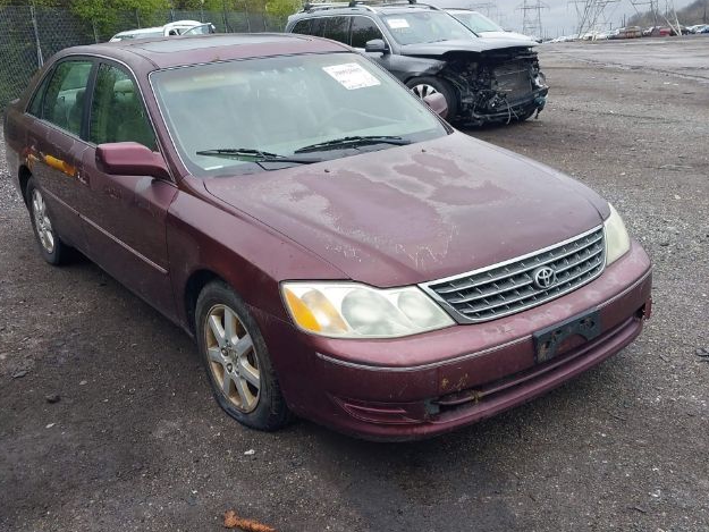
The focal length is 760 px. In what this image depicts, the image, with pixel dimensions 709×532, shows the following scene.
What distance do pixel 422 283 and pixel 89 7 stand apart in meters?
16.7

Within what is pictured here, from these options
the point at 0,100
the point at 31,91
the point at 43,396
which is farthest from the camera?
the point at 0,100

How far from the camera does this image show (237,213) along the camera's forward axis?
3.27 meters

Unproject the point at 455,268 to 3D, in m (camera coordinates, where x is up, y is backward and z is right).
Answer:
(-0.01, -2.90, 0.39)

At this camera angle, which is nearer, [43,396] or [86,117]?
[43,396]

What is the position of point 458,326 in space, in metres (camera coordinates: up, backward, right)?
(-0.22, -2.84, 0.39)

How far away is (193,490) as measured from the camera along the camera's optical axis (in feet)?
9.98

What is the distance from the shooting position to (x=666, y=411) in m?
3.38

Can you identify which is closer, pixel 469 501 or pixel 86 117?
pixel 469 501

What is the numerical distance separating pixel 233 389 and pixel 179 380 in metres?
0.57

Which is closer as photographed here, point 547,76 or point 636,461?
point 636,461

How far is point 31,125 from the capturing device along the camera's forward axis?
5.38 meters

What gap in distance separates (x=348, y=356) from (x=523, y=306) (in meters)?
0.73

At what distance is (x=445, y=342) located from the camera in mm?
2791

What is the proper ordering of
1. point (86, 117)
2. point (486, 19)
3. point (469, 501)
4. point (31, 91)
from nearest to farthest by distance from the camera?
point (469, 501), point (86, 117), point (31, 91), point (486, 19)

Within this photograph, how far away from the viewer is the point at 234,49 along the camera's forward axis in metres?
4.32

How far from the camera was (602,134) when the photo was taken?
10337mm

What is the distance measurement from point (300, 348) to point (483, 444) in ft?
3.05

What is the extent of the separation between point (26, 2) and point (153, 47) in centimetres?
1320

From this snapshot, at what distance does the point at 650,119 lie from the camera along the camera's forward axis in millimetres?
11294

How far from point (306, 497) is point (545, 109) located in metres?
11.2

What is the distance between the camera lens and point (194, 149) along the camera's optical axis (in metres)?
3.73

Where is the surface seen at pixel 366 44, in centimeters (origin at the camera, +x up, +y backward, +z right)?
(327, -1110, 18)
